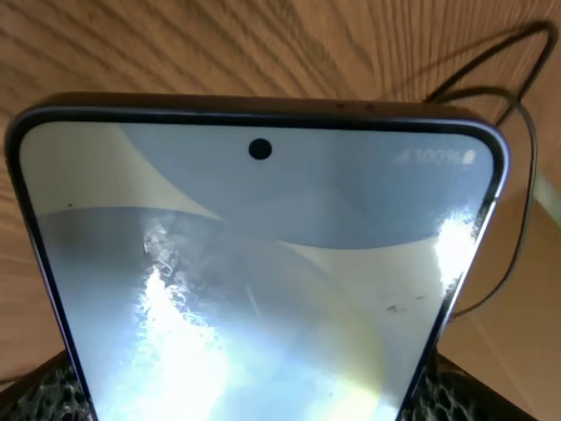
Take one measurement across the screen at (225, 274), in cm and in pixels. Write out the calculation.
Real size ≈ 7.7 cm
Opposite edges: (40, 270), (464, 281)
Size in pixels = sqrt((464 - 40)^2 + (281 - 270)^2) = 424 px
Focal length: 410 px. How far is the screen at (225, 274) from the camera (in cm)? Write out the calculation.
Distance from the camera = focal length * real size / size in pixels = 410 * 7.7 / 424 = 7.4 cm
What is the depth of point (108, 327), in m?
0.080
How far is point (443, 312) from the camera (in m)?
0.079
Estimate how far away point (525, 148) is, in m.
0.483
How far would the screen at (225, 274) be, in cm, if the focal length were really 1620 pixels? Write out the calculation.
Distance from the camera = focal length * real size / size in pixels = 1620 * 7.7 / 424 = 29.4 cm
